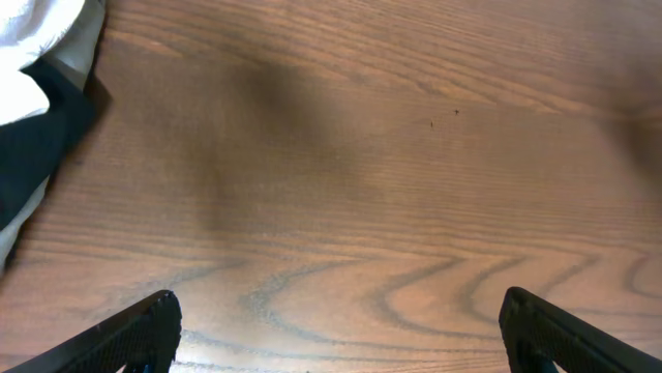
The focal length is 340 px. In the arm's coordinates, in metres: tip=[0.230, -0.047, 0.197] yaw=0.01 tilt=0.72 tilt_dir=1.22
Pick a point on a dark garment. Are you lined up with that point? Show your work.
Dark garment: at (37, 139)
Going straight down, the gripper lands at: (260, 273)
Offset right in the picture ≈ -0.147 m
Offset up in the picture ≈ 0.085 m
Picture right, in the arm's axes = (cos(yaw), sin(yaw)) = (cos(0.01), sin(0.01)) = (1.000, 0.010)
Picture up, in the arm's axes = (-sin(yaw), cos(yaw)) = (-0.010, 1.000)
Move = offset right × picture right + offset up × picture up = -0.147 × (1.000, 0.010) + 0.085 × (-0.010, 1.000) = (-0.148, 0.084) m
Goal = tip + move = (0.230, -0.047) + (-0.148, 0.084) = (0.082, 0.037) m
Distance to move = √((-0.148)² + 0.084²) = 0.170 m
Lined up (within 0.02 m)? 0.170 ≥ 0.02, so no
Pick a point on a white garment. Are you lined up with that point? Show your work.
White garment: at (35, 20)
Going straight down, the gripper lands at: (260, 273)
Offset right in the picture ≈ -0.153 m
Offset up in the picture ≈ 0.158 m
Picture right, in the arm's axes = (cos(yaw), sin(yaw)) = (cos(0.01), sin(0.01)) = (1.000, 0.010)
Picture up, in the arm's axes = (-sin(yaw), cos(yaw)) = (-0.010, 1.000)
Move = offset right × picture right + offset up × picture up = -0.153 × (1.000, 0.010) + 0.158 × (-0.010, 1.000) = (-0.155, 0.156) m
Goal = tip + move = (0.230, -0.047) + (-0.155, 0.156) = (0.075, 0.109) m
Distance to move = √((-0.155)² + 0.156²) = 0.220 m
Lined up (within 0.02 m)? 0.220 ≥ 0.02, so no
